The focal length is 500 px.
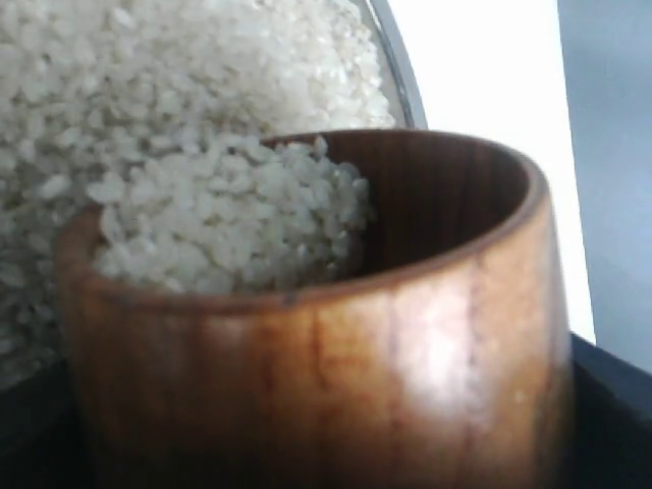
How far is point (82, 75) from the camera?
0.288 feet

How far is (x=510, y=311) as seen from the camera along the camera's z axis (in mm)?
65

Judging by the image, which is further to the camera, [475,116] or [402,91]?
[475,116]

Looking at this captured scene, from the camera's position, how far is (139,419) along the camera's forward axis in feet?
0.21

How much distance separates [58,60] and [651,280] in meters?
0.51

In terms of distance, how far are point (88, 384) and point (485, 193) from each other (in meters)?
0.07

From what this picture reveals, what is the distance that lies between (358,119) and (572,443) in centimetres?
9.0

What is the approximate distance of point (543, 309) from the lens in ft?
0.23

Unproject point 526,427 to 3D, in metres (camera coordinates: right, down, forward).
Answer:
(0.027, 0.028, 0.069)

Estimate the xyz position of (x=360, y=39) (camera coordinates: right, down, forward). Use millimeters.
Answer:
(10, -51, 138)

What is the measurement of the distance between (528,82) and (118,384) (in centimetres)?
26.3

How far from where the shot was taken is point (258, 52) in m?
0.11

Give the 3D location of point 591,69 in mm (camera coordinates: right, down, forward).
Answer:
(248, -144, 472)

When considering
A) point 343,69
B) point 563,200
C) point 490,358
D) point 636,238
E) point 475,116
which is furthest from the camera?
point 636,238

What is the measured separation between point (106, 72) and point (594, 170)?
0.50 metres

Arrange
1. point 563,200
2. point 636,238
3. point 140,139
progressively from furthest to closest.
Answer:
point 636,238, point 563,200, point 140,139

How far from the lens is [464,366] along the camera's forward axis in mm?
62

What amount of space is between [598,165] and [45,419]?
51.7 cm

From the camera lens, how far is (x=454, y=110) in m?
0.22

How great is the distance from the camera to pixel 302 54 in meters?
0.12

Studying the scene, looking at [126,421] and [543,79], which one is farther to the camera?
[543,79]

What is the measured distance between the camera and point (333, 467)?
60mm

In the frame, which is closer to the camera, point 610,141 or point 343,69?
point 343,69
